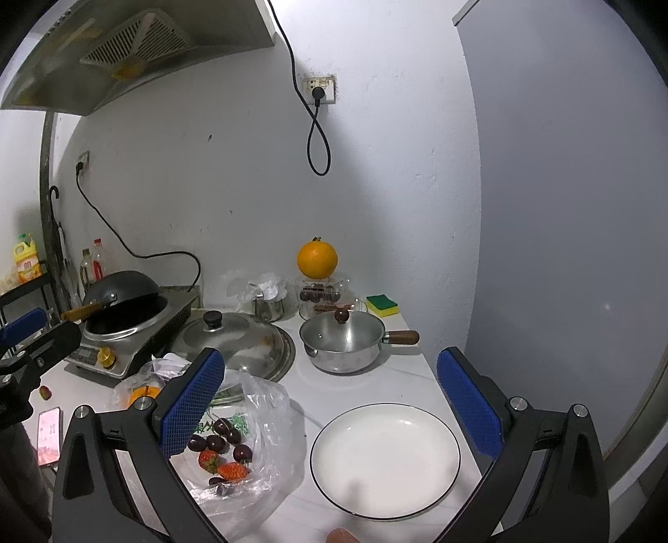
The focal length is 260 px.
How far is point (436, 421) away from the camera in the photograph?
0.955 feet

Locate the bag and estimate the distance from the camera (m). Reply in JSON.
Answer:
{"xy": [267, 401], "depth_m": 0.319}

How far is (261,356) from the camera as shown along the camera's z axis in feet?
1.555

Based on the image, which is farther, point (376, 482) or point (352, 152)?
point (352, 152)

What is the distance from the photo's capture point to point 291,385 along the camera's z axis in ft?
1.435

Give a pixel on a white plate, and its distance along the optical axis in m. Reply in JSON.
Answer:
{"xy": [386, 460], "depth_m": 0.265}

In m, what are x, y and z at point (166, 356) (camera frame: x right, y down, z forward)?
(-0.294, 0.148, 0.379)

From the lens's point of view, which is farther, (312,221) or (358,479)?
(312,221)

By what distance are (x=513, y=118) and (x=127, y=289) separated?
0.971 metres

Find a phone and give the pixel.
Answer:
[48,435]

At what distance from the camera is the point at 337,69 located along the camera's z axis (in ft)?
1.885

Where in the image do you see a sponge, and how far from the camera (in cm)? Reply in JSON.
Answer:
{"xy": [382, 305], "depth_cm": 69.5}

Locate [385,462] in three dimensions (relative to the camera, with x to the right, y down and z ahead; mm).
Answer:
(72, 242, 262)

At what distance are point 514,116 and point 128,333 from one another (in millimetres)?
888

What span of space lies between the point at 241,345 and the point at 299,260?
23.5cm

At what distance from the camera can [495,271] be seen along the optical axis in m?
0.454

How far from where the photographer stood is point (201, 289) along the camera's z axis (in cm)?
76.8

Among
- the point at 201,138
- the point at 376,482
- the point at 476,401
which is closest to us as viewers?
the point at 476,401

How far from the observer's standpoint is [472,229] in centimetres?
70.7

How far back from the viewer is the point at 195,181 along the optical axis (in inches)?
26.37

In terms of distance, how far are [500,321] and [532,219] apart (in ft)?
0.728
